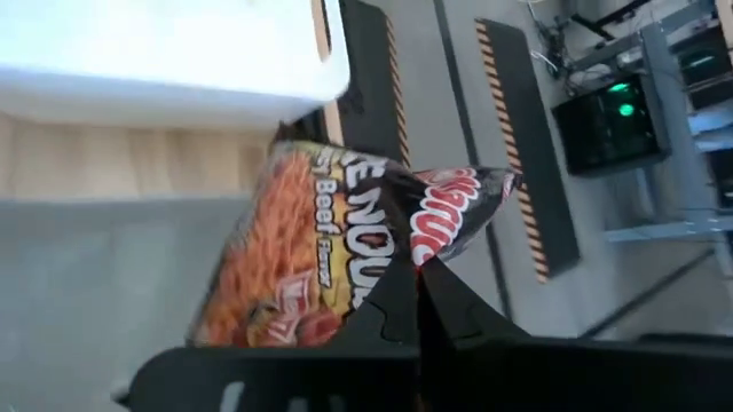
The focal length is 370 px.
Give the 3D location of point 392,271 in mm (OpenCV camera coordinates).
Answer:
(5, 16, 91)

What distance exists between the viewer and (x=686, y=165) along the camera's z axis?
80.15 inches

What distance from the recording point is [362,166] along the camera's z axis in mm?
125

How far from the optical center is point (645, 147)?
2069mm

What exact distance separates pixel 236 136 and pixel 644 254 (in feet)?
10.836

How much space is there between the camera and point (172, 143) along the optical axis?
250mm

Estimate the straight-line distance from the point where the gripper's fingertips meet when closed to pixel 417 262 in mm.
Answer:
13

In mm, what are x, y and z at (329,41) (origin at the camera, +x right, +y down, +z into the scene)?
(-30, -117, 259)

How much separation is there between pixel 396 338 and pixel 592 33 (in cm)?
347.7

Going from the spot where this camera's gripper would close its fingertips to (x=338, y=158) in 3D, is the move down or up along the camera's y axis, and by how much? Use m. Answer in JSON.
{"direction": "up", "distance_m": 0.036}

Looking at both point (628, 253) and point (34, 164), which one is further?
point (628, 253)

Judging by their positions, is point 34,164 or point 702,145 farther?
point 702,145

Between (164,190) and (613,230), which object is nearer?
(164,190)

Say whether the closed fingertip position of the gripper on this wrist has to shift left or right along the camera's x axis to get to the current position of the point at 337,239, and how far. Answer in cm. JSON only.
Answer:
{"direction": "left", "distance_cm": 2.1}

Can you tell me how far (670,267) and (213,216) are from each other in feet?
12.381

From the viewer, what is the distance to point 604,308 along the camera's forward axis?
7.309 feet

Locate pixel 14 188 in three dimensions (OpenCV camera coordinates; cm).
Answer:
(-19.4, -1.1, 19.8)

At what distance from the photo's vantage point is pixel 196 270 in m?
0.240

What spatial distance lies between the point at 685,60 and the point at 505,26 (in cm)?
102.7

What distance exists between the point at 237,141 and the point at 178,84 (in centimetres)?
9.9

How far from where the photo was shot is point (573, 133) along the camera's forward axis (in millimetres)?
2334

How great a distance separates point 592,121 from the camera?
2.255m

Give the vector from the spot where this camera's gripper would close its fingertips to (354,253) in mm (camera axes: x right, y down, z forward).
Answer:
(-16, -5, 4)

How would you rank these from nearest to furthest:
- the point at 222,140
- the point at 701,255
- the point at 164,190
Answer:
the point at 164,190
the point at 222,140
the point at 701,255

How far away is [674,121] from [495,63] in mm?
1051

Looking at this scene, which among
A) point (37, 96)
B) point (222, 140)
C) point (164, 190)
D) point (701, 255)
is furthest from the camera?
point (701, 255)

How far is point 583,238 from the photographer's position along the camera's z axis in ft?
7.410
